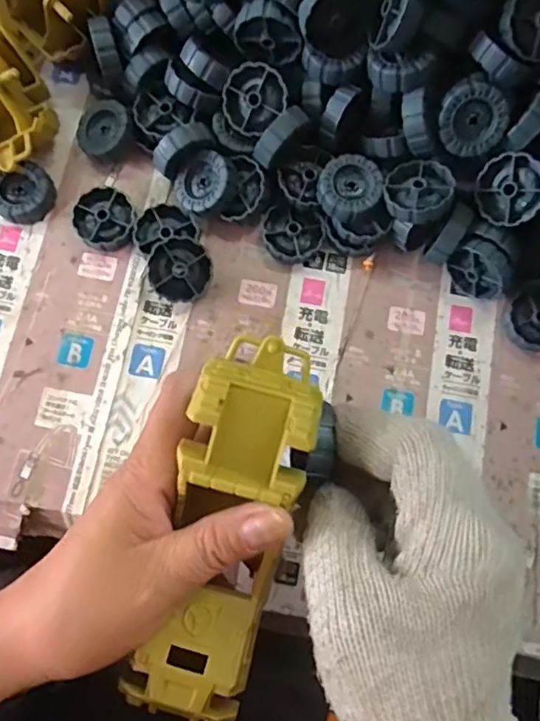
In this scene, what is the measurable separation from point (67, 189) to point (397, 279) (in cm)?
22.2

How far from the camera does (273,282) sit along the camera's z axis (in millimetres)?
366

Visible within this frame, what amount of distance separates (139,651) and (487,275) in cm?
27.6

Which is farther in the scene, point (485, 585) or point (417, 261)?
point (417, 261)

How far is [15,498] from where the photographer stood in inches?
13.21

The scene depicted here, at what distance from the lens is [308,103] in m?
0.347

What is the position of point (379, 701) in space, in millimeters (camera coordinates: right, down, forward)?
(37, 115, 194)

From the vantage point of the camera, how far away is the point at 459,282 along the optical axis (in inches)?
14.52

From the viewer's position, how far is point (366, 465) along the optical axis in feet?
0.795

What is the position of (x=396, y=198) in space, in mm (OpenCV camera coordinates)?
(75, -95, 340)

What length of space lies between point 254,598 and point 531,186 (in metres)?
0.263

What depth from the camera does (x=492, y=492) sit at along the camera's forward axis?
0.344m

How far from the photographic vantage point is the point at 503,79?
316 millimetres

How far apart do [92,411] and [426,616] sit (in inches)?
8.83

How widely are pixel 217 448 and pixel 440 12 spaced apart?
0.254 metres

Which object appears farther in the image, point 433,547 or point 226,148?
point 226,148

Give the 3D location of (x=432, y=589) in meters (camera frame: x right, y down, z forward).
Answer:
(0.056, 0.079, 0.200)

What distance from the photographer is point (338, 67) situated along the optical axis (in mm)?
331

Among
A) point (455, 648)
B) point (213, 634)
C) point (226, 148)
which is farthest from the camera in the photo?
point (226, 148)

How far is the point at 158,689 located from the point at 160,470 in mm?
93

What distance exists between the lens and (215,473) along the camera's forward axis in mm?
230

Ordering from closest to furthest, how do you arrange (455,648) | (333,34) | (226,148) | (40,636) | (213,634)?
(455,648)
(40,636)
(213,634)
(333,34)
(226,148)

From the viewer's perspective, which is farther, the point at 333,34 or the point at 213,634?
the point at 333,34
